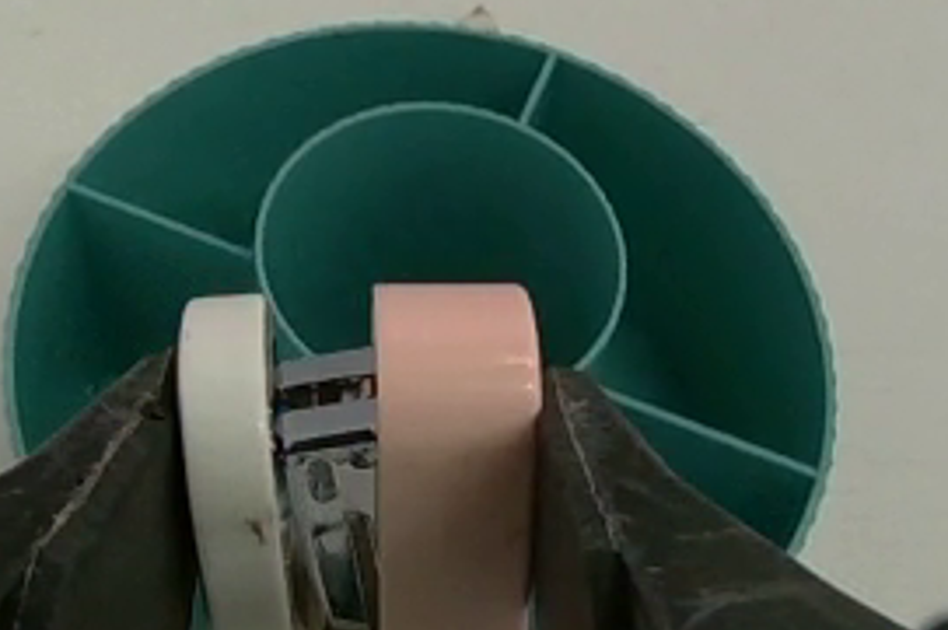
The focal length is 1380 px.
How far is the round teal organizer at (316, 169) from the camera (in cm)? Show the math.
Physical span ≈ 14.5 cm
Opposite edges: (47, 214), (821, 313)
Span in pixels = √((821 - 47)² + (313 - 214)²) = 780 px
Distance = focal length × physical span / span in pixels = 1380 × 14.5 / 780 = 25.7 cm
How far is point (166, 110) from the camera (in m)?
0.270
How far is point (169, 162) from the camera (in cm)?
27.5
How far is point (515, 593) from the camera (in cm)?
13.7
